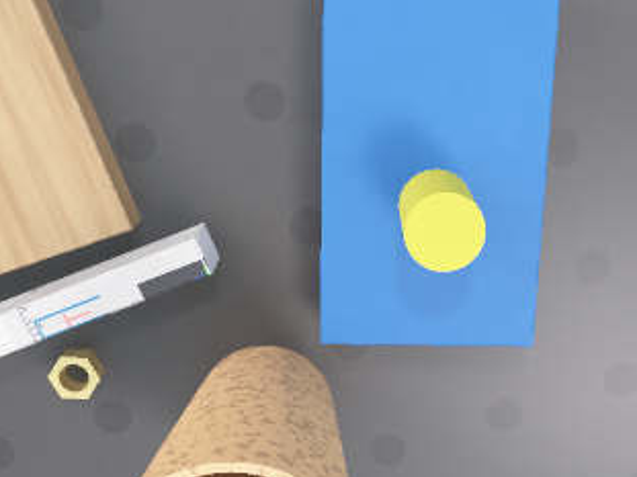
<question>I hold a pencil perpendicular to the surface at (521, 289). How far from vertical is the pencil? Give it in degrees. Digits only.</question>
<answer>0</answer>
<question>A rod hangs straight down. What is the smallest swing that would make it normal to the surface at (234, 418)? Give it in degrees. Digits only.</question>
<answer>85</answer>
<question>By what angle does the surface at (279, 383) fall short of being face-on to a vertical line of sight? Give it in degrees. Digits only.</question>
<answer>84</answer>
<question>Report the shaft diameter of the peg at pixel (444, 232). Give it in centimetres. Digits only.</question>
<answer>2.0</answer>
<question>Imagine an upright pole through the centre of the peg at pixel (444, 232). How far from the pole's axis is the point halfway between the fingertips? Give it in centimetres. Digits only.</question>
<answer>0.6</answer>
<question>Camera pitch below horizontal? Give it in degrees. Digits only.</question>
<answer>75</answer>
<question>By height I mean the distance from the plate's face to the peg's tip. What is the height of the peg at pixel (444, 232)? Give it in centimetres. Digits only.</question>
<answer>2.8</answer>
